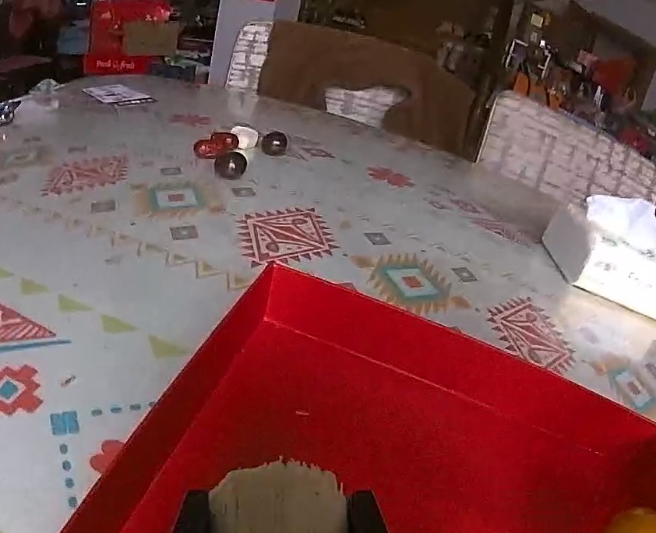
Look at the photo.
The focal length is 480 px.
Ranking pixel <120, 164> and pixel <494, 8> by depth, the farther comes out as pixel <494, 8>.
Of pixel <68, 188> and pixel <434, 192>, the more distant from the viewpoint is pixel <434, 192>.
Pixel <419, 26> lies at roughly 3.536 meters from the camera.
The distance from pixel <120, 164> to pixel <434, 192> is 0.316 meters.
Taking depth into account, pixel <510, 228> and pixel <494, 8> are 3.867 meters apart.
Checking pixel <586, 482> against pixel <510, 228>, the farther from the camera turns out to be pixel <510, 228>.
As the crow flies, pixel <68, 188> to pixel <586, 482> is 0.404 meters.
